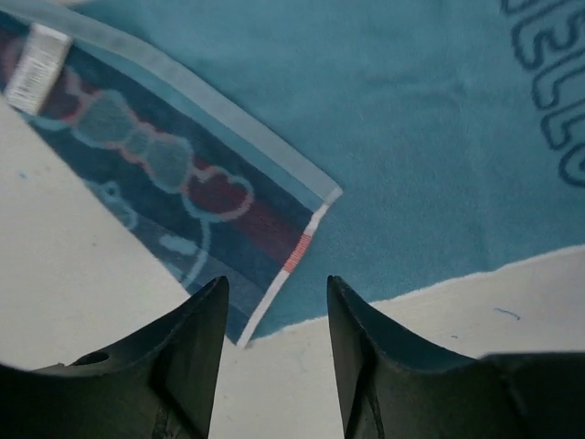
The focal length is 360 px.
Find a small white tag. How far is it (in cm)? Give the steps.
Position in the image: (39, 66)
Edge pixels: (20, 109), (53, 29)
Size in the image = sqrt((53 - 20)**2 + (109 - 29)**2) = 87 px
Physical size ~ 5.4 cm
Depth = focal length * physical size / size in the image = 360 * 5.4 / 87 = 22.3 cm
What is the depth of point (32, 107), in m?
0.23
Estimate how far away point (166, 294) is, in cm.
26.6
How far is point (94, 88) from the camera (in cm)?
22.3
